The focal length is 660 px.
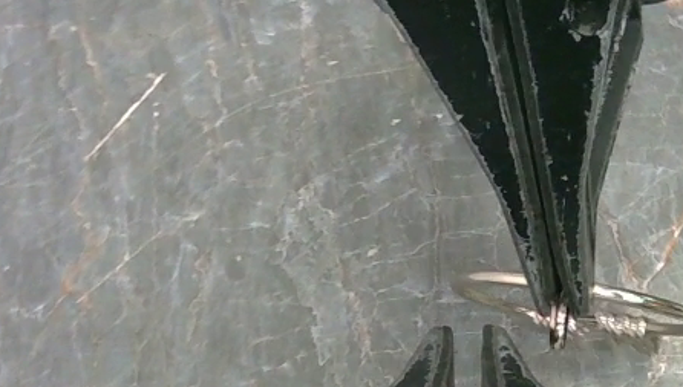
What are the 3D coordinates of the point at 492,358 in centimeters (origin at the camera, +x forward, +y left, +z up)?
(11.8, -2.8, -3.0)

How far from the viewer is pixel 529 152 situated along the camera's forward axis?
13.2cm

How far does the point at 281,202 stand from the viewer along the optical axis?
0.37m

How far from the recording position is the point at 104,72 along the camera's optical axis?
0.46 metres

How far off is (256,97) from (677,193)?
0.24 meters

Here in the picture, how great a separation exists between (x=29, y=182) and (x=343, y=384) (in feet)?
0.80

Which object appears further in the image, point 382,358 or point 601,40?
point 382,358

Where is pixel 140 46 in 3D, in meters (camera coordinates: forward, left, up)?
(0.453, 0.121, 0.089)

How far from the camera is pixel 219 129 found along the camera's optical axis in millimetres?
402

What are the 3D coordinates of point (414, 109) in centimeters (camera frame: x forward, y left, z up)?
(35.8, -4.0, 4.5)

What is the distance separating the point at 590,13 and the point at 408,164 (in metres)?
0.23

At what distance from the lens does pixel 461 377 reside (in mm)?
291

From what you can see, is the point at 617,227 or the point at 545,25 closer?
the point at 545,25

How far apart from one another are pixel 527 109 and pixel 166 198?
0.985 feet

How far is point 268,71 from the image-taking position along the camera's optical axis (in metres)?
0.41

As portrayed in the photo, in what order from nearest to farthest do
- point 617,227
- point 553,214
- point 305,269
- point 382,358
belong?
point 553,214 → point 617,227 → point 382,358 → point 305,269

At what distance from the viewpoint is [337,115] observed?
37.5cm

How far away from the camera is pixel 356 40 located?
0.39m

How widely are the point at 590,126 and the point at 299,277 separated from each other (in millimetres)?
236

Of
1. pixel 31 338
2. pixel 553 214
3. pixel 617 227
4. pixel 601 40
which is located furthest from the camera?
pixel 31 338

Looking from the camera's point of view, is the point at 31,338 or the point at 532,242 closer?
the point at 532,242

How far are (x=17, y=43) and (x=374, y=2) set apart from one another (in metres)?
0.25

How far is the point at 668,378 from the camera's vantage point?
255 mm
